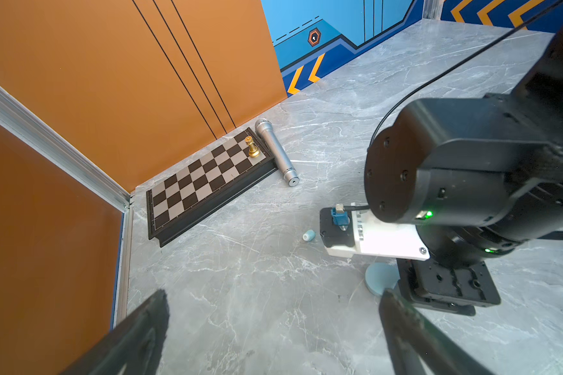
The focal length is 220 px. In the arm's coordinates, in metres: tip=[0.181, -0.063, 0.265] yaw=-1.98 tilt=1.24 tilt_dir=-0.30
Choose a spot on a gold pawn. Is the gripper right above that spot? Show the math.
Gold pawn: pixel (254, 151)
Where the gripper would land: (332, 363)
Offset right in the image ≈ -0.106 m
Offset up in the image ≈ 0.364 m
Image right, in the arm's axes = (cos(yaw), sin(yaw)) = (cos(-1.98), sin(-1.98)) = (-0.398, -0.917)
Image up, in the arm's axes = (-sin(yaw), cos(yaw)) = (0.917, -0.398)
Move = offset right × image right + offset up × image up = -0.106 × (-0.398, -0.917) + 0.364 × (0.917, -0.398) = (0.376, -0.048) m
Goal = tip + move = (0.181, -0.063) + (0.376, -0.048) = (0.557, -0.111) m
Distance to move = √(0.376² + (-0.048)²) = 0.379 m
Lined up (within 0.02 m)? 0.379 ≥ 0.02, so no
